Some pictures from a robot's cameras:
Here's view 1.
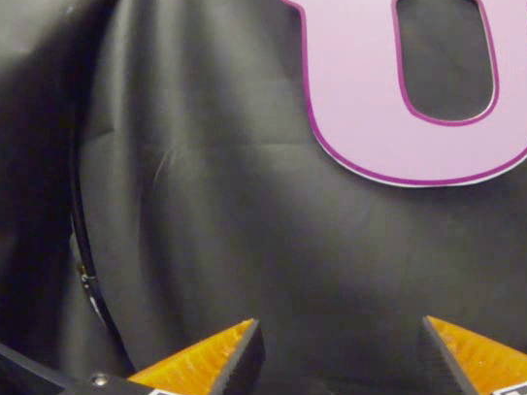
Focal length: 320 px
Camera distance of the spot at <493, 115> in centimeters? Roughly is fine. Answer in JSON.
{"value_cm": 25}
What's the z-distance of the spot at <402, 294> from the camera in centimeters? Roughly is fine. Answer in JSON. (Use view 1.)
{"value_cm": 30}
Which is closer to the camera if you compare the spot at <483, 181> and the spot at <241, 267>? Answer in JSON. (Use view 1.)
{"value": "spot at <483, 181>"}
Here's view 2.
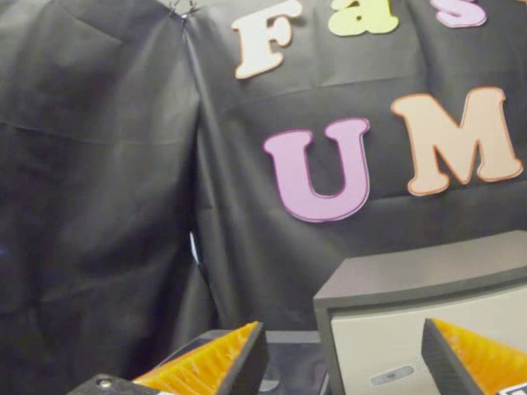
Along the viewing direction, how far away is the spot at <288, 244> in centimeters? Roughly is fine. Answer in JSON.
{"value_cm": 75}
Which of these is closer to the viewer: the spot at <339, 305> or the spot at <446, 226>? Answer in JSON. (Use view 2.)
{"value": "spot at <339, 305>"}
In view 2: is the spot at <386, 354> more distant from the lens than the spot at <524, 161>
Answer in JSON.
{"value": false}
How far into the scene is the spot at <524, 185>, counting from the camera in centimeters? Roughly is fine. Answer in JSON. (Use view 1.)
{"value_cm": 25}
